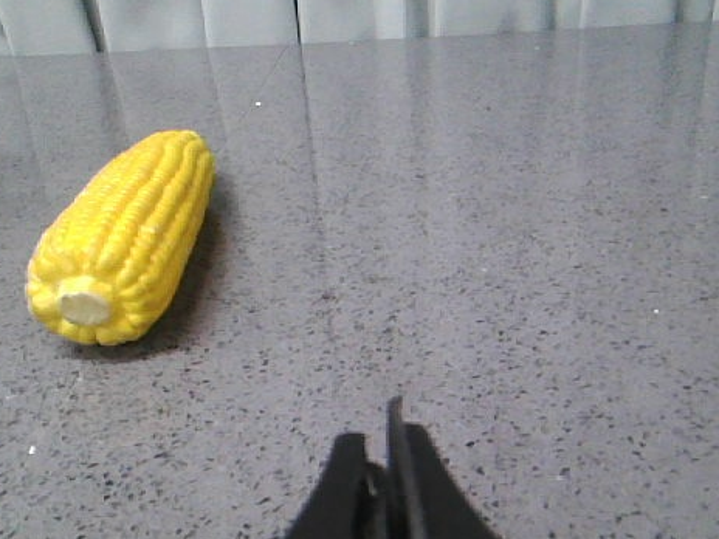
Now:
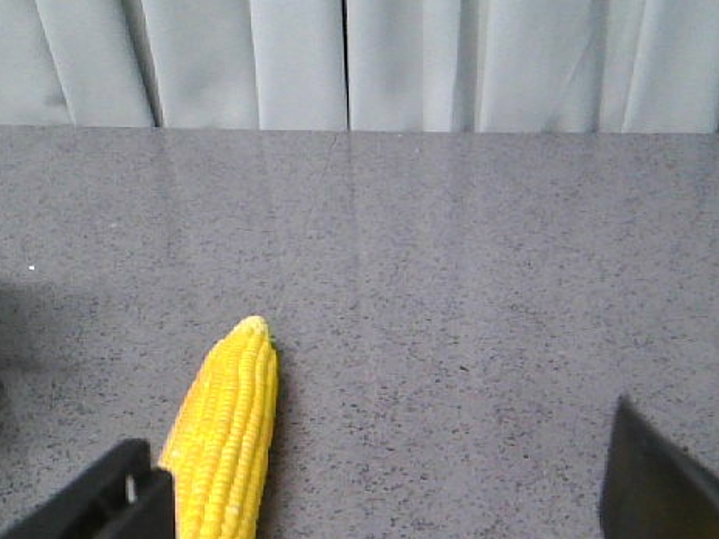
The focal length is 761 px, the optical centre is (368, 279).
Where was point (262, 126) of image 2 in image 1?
[209, 43]
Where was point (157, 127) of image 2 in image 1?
[99, 52]
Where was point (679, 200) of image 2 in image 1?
[641, 63]
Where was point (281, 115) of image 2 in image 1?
[228, 30]
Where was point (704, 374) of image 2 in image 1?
[678, 162]
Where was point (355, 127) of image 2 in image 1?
[306, 40]
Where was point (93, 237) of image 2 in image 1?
[23, 120]
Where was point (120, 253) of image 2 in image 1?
[50, 127]
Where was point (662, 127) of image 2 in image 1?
[619, 20]
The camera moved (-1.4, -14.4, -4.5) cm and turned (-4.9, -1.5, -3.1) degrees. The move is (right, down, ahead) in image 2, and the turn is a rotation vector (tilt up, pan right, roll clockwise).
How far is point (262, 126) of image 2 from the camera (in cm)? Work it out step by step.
Match in image 1: (209, 43)
Lens distortion: small
Without the rotation = (209, 43) rotated by (4.9, 1.5, 3.1) degrees = (240, -37)
Parallax in y = -37 - 126 = -163 px
Pixels from centre = -37 - 279 = -316 px
Depth = (focal length · move down - pixels from centre · move ahead) / parallax = (761 · (-14.4) - (-316) · (-4.5)) / (-163) = (-10958.4 - 1422) / (-163) = -12380.4 / (-163) = 76.0 cm
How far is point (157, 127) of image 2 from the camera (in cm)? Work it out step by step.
Match in image 1: (99, 52)
Lens distortion: small
Without the rotation = (99, 52) rotated by (4.9, 1.5, 3.1) degrees = (128, -33)
Parallax in y = -33 - 127 = -160 px
Pixels from centre = -33 - 279 = -312 px
Depth = (focal length · move down - pixels from centre · move ahead) / parallax = (761 · (-14.4) - (-312) · (-4.5)) / (-160) = (-10958.4 - 1404) / (-160) = -12362.4 / (-160) = 77.3 cm
